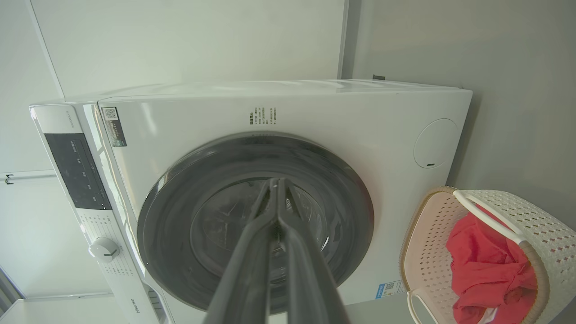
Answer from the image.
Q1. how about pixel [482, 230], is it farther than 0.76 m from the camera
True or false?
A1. False

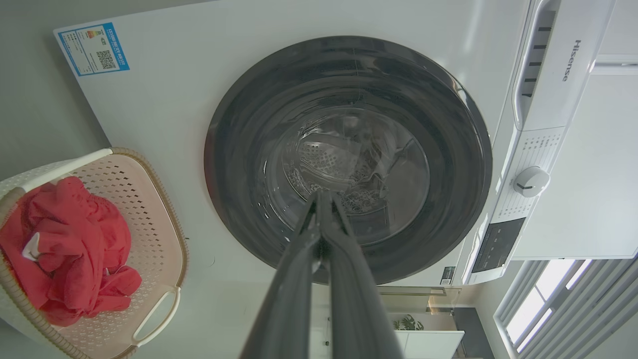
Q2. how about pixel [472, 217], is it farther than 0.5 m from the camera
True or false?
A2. False

